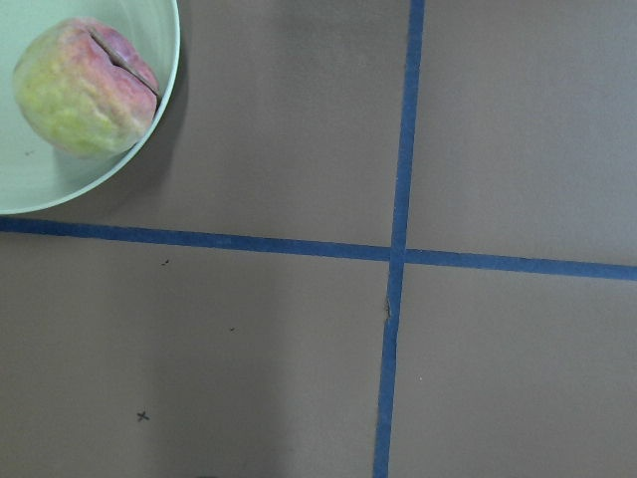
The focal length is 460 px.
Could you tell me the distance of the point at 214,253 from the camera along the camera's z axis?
321mm

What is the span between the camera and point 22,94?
248 mm

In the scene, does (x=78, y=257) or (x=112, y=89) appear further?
(x=78, y=257)

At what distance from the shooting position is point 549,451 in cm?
31.9

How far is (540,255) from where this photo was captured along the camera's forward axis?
0.322 metres

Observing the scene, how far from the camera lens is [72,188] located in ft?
0.975

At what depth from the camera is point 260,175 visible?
0.322 meters

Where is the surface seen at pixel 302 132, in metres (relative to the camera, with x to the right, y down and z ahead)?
(-0.012, -0.073, 0.322)

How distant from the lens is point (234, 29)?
32.3 cm

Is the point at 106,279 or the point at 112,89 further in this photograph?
the point at 106,279

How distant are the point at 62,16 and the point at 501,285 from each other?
35.8 centimetres

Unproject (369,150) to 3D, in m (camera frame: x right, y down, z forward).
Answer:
(0.035, -0.061, 0.322)

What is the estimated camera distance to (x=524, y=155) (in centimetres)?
32.3

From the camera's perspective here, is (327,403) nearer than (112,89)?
No

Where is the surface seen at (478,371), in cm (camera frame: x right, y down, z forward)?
(11.0, 9.3, 32.0)

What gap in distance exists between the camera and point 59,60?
242mm

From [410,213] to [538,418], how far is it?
0.168 metres

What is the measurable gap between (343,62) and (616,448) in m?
0.331

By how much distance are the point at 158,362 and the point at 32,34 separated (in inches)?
9.63

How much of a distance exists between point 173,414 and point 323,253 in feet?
0.501

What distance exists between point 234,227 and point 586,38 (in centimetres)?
28.2
